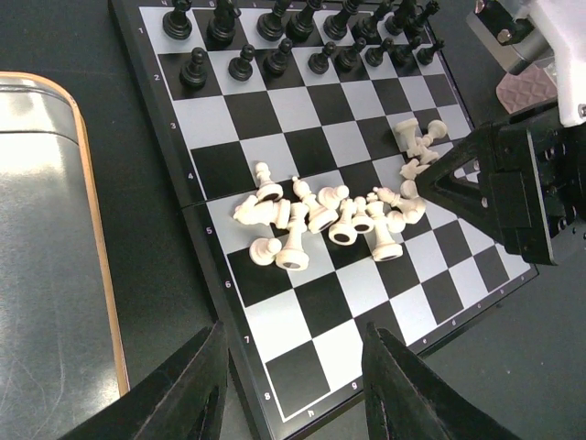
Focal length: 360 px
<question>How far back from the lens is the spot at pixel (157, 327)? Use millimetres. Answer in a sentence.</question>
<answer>The spot at pixel (157, 327) has a depth from the camera of 190 mm.</answer>
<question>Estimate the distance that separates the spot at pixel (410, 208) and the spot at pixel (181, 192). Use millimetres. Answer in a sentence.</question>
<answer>The estimated distance from the spot at pixel (181, 192) to the spot at pixel (410, 208) is 154 mm.</answer>
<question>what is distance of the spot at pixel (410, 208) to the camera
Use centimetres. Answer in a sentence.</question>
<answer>The z-distance from the camera to the spot at pixel (410, 208) is 25.2 cm.</answer>
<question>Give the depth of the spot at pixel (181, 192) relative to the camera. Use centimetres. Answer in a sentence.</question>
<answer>Along the camera's viewing axis, the spot at pixel (181, 192) is 20.0 cm out.</answer>
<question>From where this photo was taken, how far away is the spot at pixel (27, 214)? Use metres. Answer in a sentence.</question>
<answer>The spot at pixel (27, 214) appears at a camera distance of 0.177 m.</answer>
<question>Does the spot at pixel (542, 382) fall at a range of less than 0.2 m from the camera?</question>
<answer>Nope.</answer>
